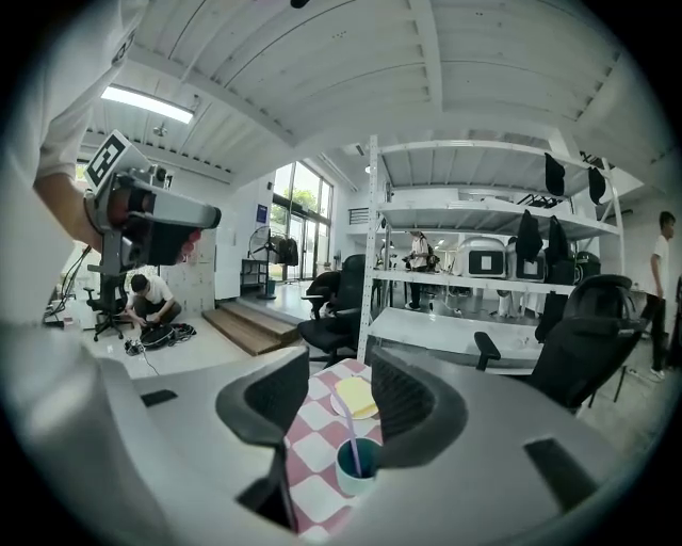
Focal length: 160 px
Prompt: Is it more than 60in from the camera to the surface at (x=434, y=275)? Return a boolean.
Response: false

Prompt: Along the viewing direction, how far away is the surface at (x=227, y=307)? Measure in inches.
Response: The depth is 92.2in.

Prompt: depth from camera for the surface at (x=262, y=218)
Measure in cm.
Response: Estimated at 359.6cm.

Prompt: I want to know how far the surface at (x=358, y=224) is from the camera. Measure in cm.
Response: Approximately 628.7cm.

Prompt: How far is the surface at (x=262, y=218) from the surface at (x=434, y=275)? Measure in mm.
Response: roughly 3928mm

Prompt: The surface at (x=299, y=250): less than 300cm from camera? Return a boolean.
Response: false

